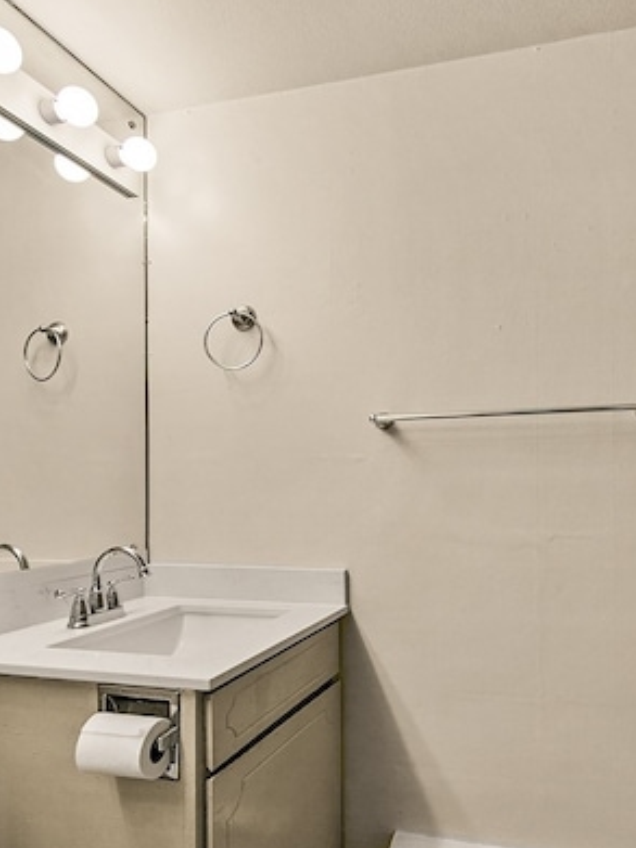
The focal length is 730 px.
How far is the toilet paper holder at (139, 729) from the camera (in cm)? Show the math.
Edges: (86, 735), (181, 735)
Actual span ≈ 16.5 cm
Span in pixels = 181 - 86 = 95 px
Depth = focal length * actual span / span in pixels = 730 * 16.5 / 95 = 126.8 cm
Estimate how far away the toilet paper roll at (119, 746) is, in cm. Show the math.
Edges: (76, 740), (173, 752)
Actual span ≈ 16.2 cm
Span in pixels = sqrt((173 - 76)^2 + (752 - 740)^2) = 98 px
Depth = focal length * actual span / span in pixels = 730 * 16.2 / 98 = 120.7 cm
